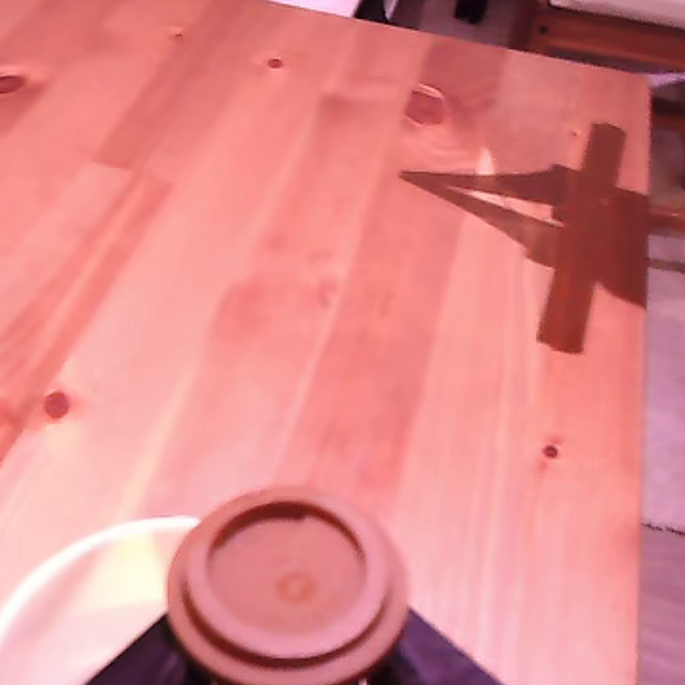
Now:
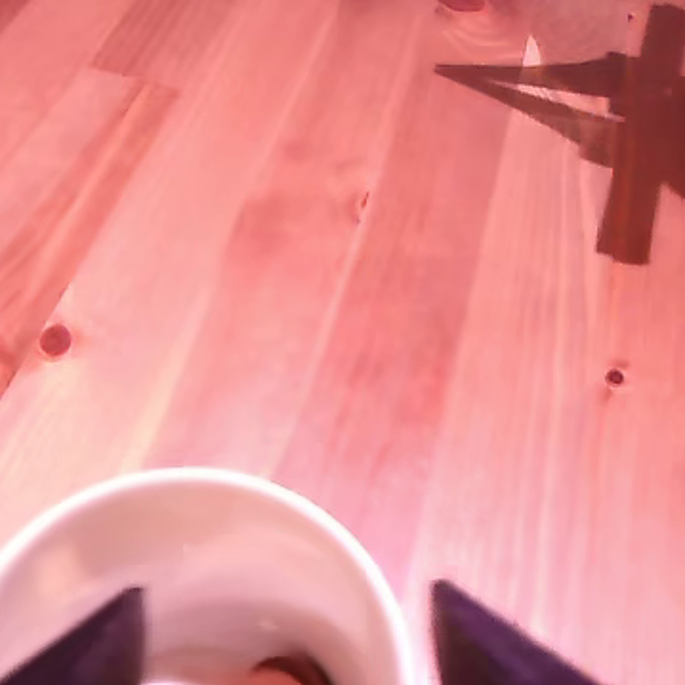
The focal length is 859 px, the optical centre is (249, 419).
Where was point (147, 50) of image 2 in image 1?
[144, 147]
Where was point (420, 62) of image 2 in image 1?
[387, 168]
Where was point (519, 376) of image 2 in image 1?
[468, 449]
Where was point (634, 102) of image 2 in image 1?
[574, 209]
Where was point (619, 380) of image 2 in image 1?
[553, 454]
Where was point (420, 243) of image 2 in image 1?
[383, 328]
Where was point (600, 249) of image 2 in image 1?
[540, 338]
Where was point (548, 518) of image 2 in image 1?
[490, 574]
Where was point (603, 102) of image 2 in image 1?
[547, 208]
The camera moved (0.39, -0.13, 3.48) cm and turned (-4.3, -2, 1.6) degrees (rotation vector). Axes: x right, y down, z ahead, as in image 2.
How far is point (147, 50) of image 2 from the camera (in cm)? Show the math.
Match in image 1: (144, 147)
Lens distortion: small
Corrected for the turn = (144, 147) rotated by (4.3, 2, -1.6) degrees = (163, 78)
Shift in y = 78 − 50 = 28 px
Pixels from centre = 78 − 419 = -341 px
Depth = (focal length × move down − pixels from centre × move ahead) / shift = (859 × (-0.13) − (-341) × 3.48) / 28 = (-111.67 − (-1186.68)) / 28 = 1075.01 / 28 = 38.4 cm
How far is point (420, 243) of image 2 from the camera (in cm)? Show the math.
Match in image 1: (383, 328)
Lens distortion: small
Corrected for the turn = (383, 328) rotated by (4.3, 2, -1.6) degrees = (412, 257)
Shift in y = 257 − 243 = 14 px
Pixels from centre = 257 − 419 = -162 px
Depth = (focal length × move down − pixels from centre × move ahead) / shift = (859 × (-0.13) − (-162) × 3.48) / 14 = (-111.67 − (-563.76)) / 14 = 452.09 / 14 = 32.3 cm
